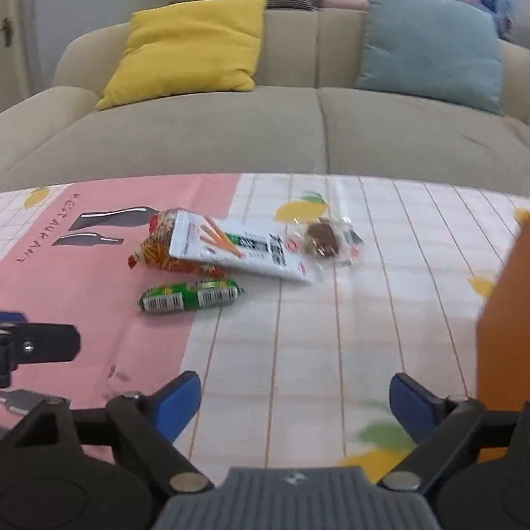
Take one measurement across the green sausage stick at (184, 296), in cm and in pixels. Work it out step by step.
Actual size ~ 9.0 cm
Edges: (137, 303), (242, 289)
Size in pixels = sqrt((242 - 137)**2 + (303 - 289)**2) = 106 px
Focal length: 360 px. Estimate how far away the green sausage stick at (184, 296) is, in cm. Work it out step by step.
Distance from the camera = focal length * actual size / size in pixels = 360 * 9.0 / 106 = 30.6 cm
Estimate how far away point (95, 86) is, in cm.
97.6
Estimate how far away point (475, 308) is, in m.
0.314
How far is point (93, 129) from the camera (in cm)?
67.9
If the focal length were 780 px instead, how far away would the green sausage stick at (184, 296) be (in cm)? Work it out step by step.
Distance from the camera = focal length * actual size / size in pixels = 780 * 9.0 / 106 = 66.2 cm
